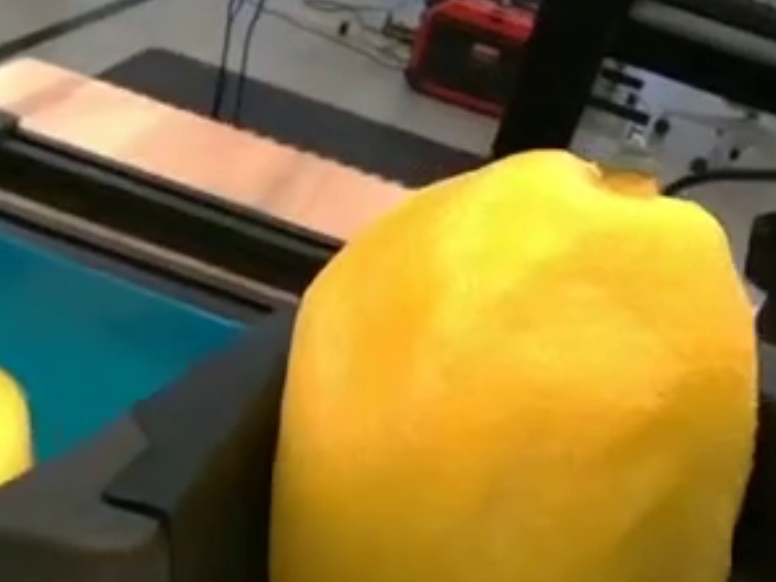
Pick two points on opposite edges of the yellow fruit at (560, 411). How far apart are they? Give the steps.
Actual size ≈ 4.3 cm
Edge pixels: (283, 411), (753, 411)
Apparent size = 753 − 283 = 470 px
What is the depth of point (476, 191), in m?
0.081
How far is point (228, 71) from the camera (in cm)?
279.5
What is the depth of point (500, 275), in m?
0.073
